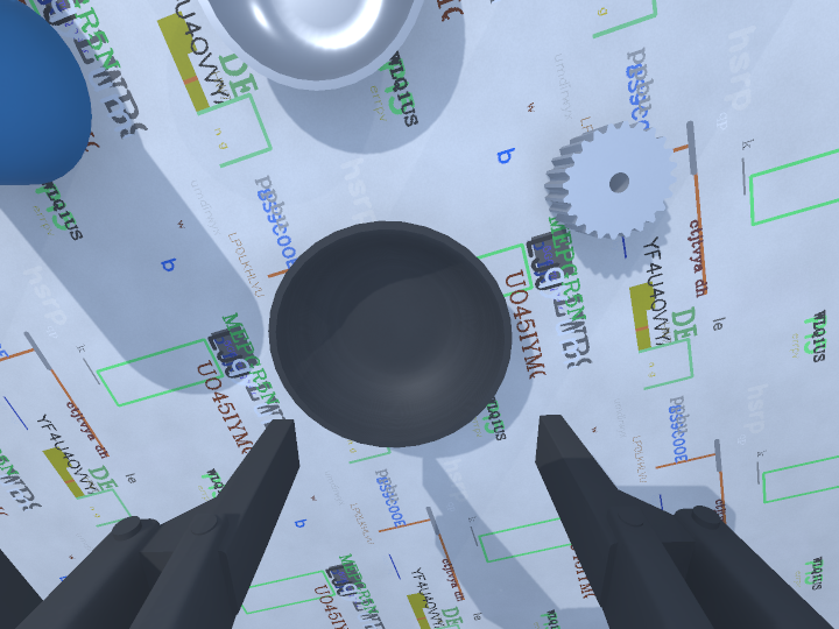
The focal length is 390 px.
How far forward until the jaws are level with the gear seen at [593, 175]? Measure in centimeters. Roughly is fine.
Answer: 5
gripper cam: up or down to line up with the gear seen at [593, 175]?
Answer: up
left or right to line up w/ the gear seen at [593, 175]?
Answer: right
